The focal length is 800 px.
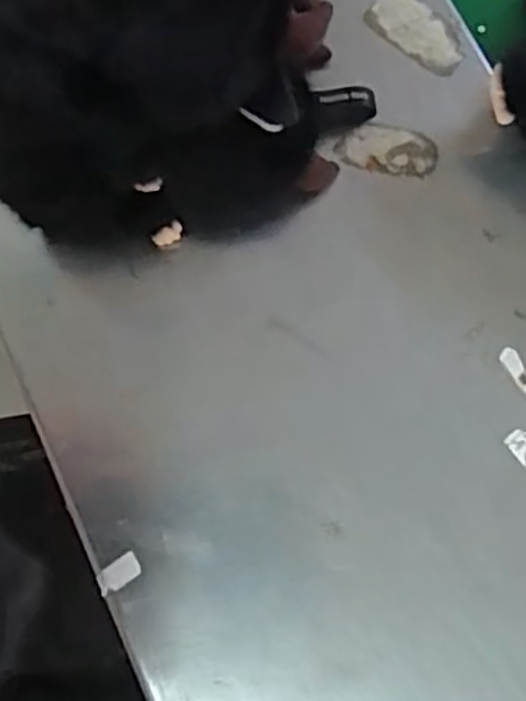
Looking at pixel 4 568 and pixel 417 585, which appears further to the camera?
pixel 4 568

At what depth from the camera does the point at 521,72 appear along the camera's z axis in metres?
0.306

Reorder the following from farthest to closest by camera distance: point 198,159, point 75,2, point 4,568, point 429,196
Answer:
point 4,568
point 429,196
point 198,159
point 75,2

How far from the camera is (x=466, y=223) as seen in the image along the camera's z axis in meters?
0.332

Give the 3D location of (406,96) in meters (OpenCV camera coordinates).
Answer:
(0.063, -0.113, 0.341)

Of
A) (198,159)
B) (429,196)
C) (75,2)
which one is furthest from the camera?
(429,196)

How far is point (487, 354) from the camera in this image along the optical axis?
0.320m

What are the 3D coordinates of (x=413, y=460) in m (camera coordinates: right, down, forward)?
(0.059, 0.042, 0.309)

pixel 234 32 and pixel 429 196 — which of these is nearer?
pixel 234 32

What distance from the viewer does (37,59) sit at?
9.89 inches

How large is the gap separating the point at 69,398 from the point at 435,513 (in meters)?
0.148

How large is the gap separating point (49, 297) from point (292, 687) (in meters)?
0.174

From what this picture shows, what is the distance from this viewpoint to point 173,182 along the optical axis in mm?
304

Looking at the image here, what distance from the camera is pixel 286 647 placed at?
30.1 cm

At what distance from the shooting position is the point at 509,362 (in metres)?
0.319

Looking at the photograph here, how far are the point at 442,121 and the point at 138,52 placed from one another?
0.146m

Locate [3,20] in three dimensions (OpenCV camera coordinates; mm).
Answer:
(-82, -105, 249)

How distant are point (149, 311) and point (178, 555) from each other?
95 millimetres

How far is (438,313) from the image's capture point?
322 millimetres

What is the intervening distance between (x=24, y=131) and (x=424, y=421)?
7.12 inches

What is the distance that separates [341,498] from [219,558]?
5.1cm

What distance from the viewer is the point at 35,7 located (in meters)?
0.248

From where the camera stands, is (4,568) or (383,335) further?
(4,568)
